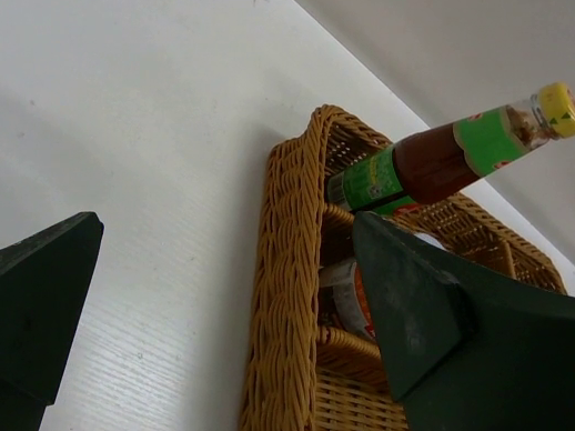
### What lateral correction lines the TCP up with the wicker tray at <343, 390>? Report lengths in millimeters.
Best guess: 79 millimeters to the right.

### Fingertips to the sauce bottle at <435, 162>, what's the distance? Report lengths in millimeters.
Distance is 199 millimeters.

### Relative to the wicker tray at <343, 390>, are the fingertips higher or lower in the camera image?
The fingertips are higher in the camera image.

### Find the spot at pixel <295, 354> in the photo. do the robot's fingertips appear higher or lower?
In the photo, the robot's fingertips appear higher than the spot at pixel <295, 354>.

